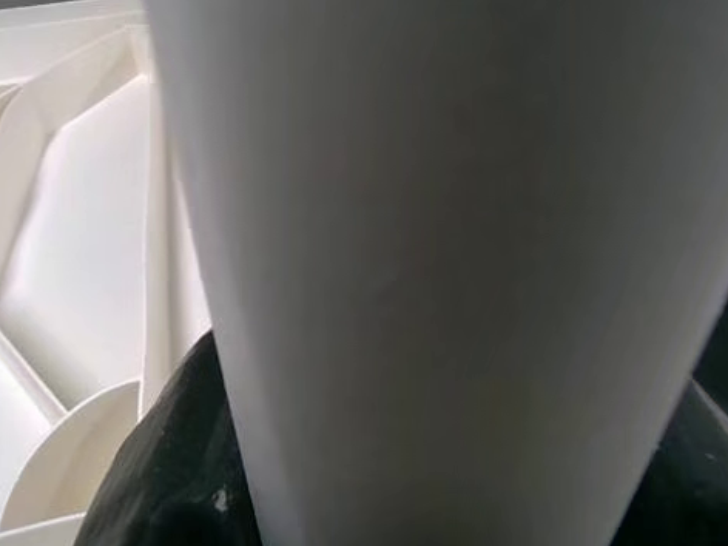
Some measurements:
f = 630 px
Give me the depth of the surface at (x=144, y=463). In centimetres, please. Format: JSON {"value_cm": 6.1}
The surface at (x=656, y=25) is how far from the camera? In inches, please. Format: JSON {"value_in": 1.7}
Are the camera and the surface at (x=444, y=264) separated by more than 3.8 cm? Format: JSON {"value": true}
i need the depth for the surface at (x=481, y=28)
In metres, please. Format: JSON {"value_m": 0.042}
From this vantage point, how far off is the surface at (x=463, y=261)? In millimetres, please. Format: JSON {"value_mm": 50}
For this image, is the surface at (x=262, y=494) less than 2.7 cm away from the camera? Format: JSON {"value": false}
